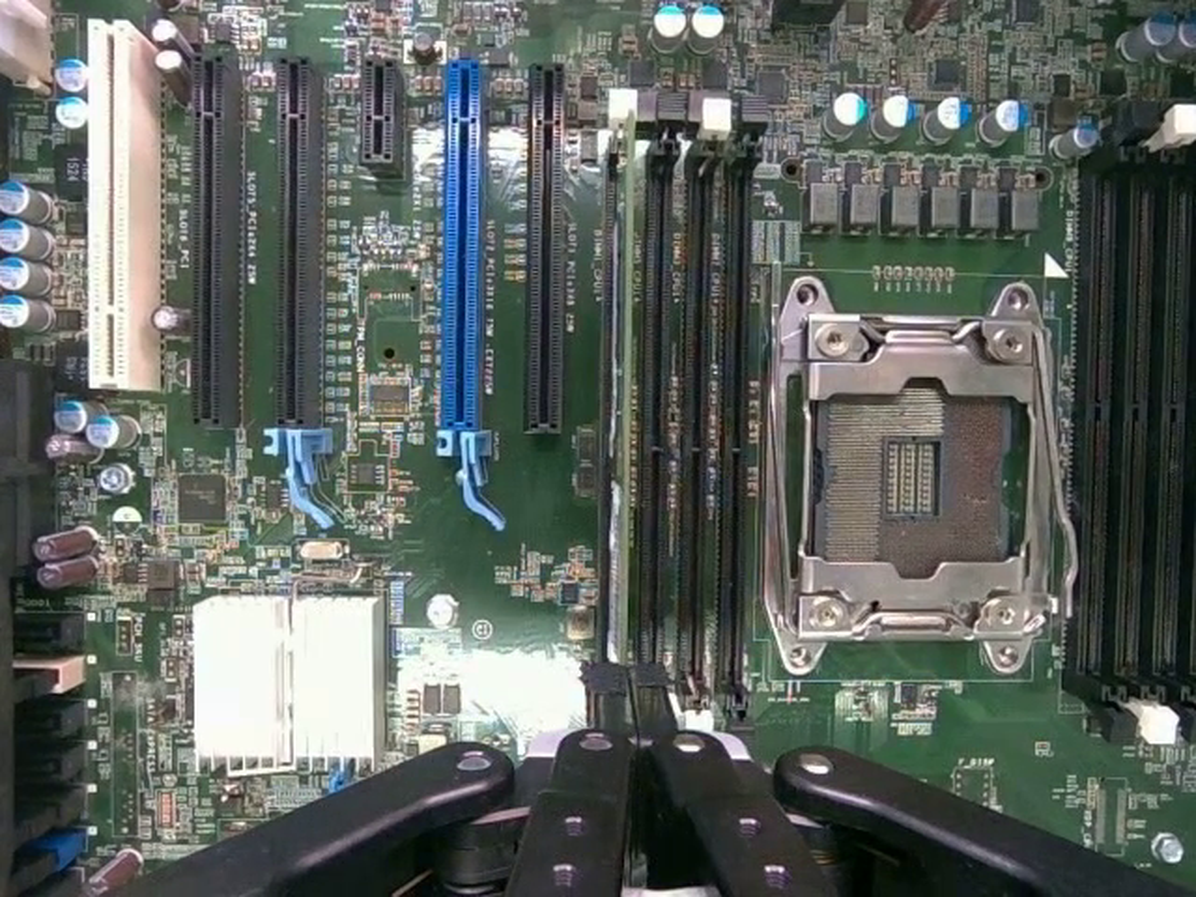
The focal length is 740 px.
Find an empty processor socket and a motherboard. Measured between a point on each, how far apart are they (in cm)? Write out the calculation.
Empty processor socket: pixel (914, 468), depth ≈ 19.0 cm
Motherboard: pixel (412, 559), depth ≈ 18.9 cm
Difference across the image ≈ 13.2 cm
Depth difference = 19.0 - 18.9 = 0.1 cm
Straight-line distance = sqrt(difference across the image^2 + depth difference^2) = sqrt(13.2^2 + 0.1^2) = 13.2 cm
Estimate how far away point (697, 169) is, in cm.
18.3
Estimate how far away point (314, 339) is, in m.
0.184
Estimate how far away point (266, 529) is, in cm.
18.7
